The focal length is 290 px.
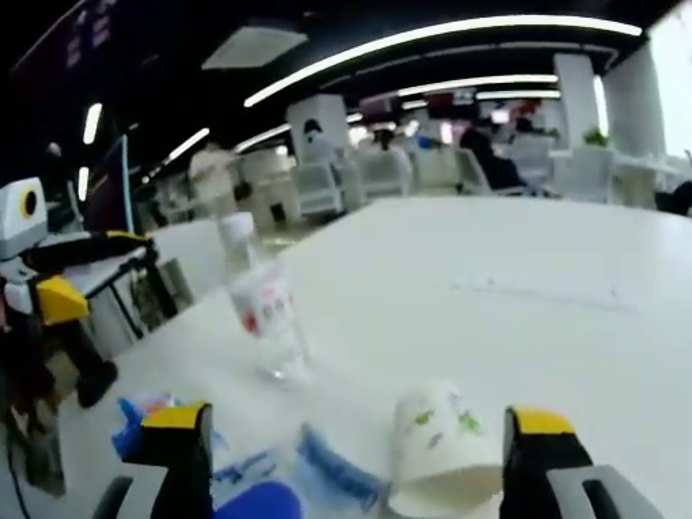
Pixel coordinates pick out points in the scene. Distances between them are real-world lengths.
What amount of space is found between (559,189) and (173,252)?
2962 millimetres

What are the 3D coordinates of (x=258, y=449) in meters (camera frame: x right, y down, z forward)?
(-0.078, 0.165, 0.206)

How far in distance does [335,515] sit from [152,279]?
731 millimetres

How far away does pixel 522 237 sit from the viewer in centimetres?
51.1

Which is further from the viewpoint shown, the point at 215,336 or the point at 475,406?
the point at 215,336

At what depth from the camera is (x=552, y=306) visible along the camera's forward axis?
0.970ft

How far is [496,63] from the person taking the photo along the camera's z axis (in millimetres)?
3960

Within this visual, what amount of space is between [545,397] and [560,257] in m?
0.32

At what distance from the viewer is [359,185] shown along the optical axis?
290.1 centimetres

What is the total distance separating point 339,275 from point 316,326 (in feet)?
0.51

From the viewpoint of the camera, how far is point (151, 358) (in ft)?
1.23

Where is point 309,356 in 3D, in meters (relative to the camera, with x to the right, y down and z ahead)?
(-0.043, 0.112, 0.319)

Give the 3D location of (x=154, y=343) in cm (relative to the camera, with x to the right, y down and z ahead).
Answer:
(-34.5, 14.2, 41.9)

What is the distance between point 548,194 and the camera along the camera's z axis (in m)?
1.71

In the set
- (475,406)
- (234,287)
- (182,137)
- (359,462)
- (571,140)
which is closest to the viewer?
(359,462)

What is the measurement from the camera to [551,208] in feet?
2.12

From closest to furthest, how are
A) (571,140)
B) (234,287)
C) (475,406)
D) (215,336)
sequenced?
(475,406) → (234,287) → (215,336) → (571,140)

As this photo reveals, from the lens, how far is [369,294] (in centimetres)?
43.3

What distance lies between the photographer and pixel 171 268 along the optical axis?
172.6 cm

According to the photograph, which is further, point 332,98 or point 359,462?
point 332,98

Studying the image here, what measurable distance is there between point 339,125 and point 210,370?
5.34 m

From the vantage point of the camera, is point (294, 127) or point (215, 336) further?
point (294, 127)

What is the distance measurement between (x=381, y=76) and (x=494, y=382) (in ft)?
18.88
